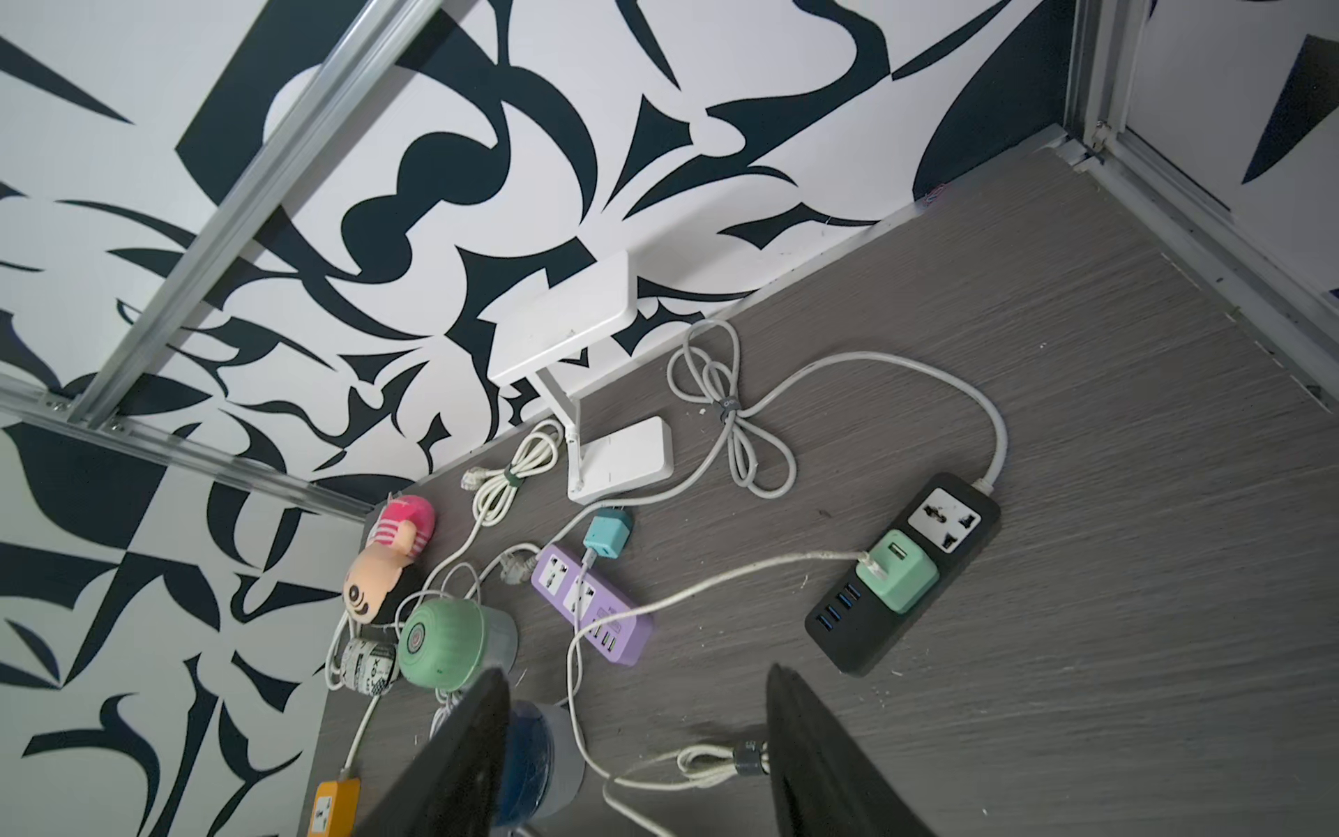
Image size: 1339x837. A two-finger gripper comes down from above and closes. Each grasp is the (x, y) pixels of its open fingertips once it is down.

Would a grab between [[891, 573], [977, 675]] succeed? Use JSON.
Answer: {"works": false, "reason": "finger_hits_object"}

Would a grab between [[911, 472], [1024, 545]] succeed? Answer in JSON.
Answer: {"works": false, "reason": "off_balance"}

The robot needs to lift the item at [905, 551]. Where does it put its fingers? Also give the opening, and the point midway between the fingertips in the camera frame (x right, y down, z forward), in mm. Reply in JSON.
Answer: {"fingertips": [[838, 541], [944, 631]], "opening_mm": 87, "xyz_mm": [178, 110, 345]}

